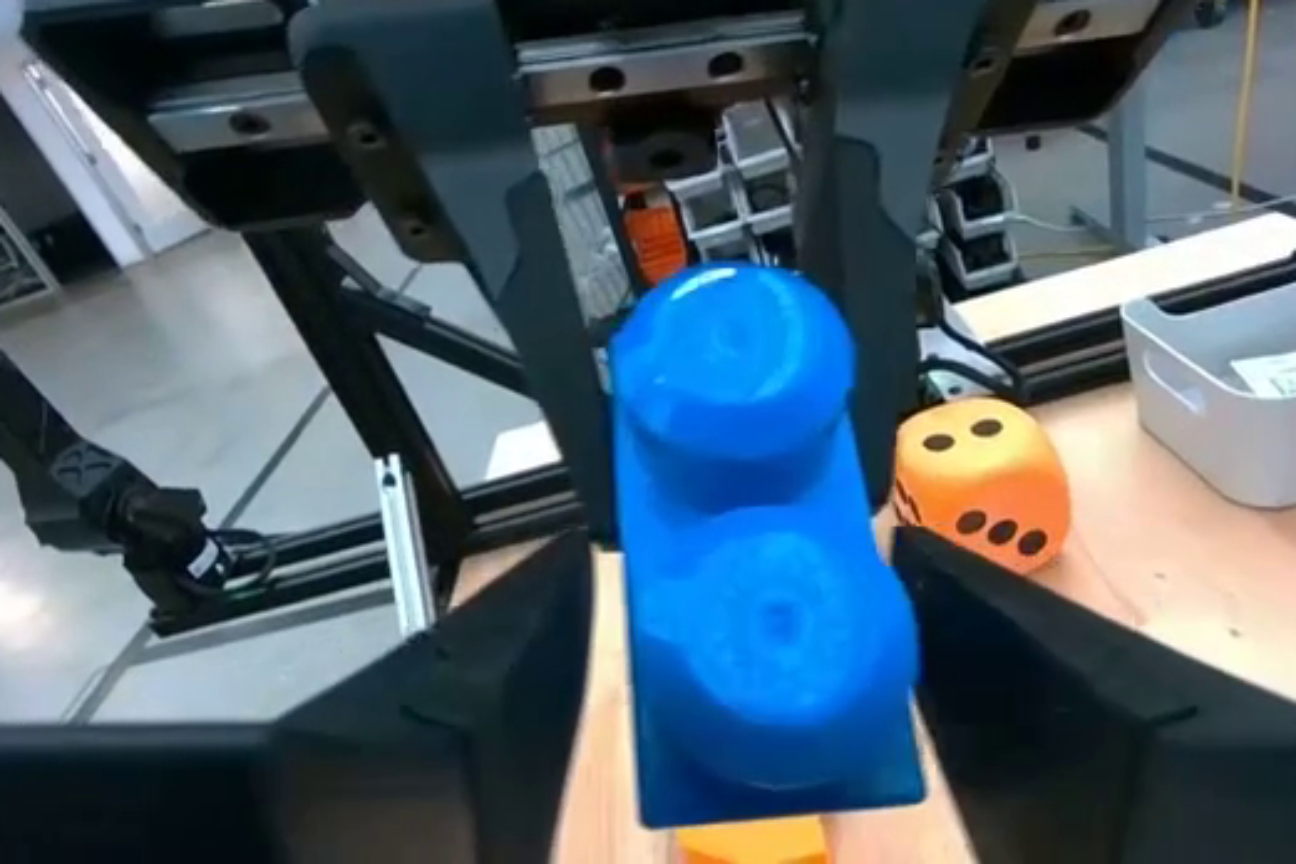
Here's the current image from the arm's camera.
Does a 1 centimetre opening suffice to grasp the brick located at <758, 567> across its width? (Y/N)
N

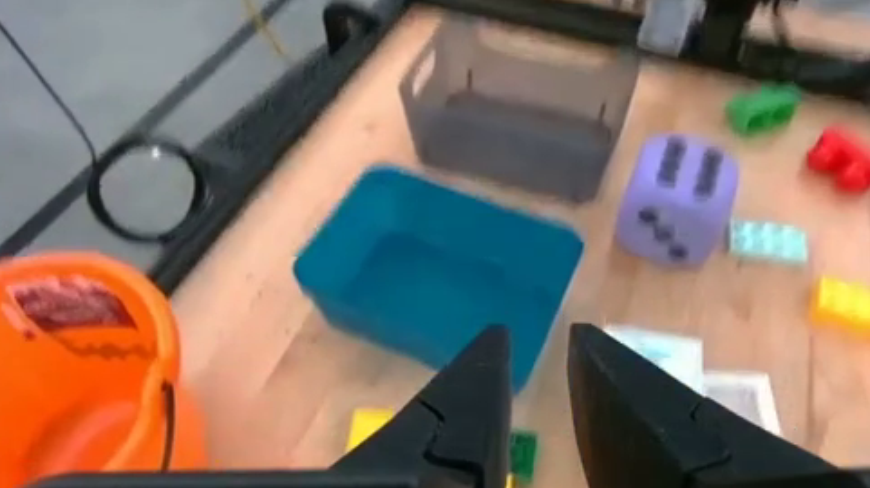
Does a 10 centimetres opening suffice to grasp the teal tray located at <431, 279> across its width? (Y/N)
N

